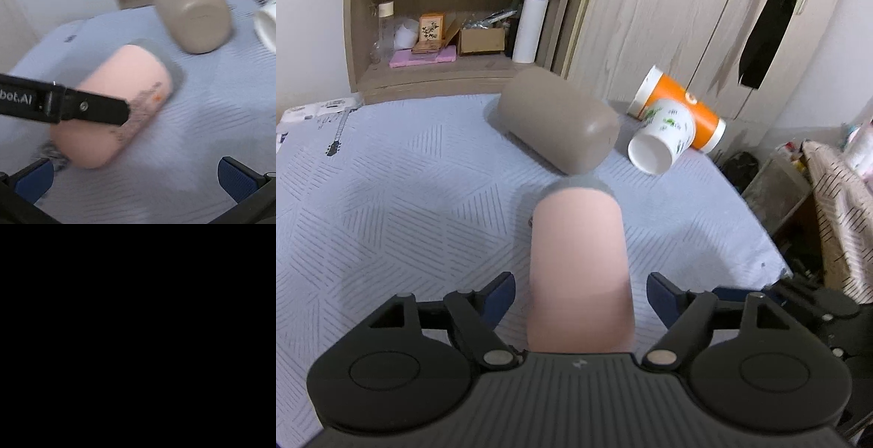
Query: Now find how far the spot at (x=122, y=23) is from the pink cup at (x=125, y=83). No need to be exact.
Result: 26 cm
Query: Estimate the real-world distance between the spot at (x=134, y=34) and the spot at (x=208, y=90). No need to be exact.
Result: 18 cm
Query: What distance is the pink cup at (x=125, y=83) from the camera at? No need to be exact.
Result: 19 cm
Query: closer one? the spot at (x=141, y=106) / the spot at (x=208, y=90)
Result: the spot at (x=141, y=106)
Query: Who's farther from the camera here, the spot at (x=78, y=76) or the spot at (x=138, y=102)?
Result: the spot at (x=78, y=76)
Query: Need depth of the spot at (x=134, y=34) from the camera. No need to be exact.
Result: 37 cm
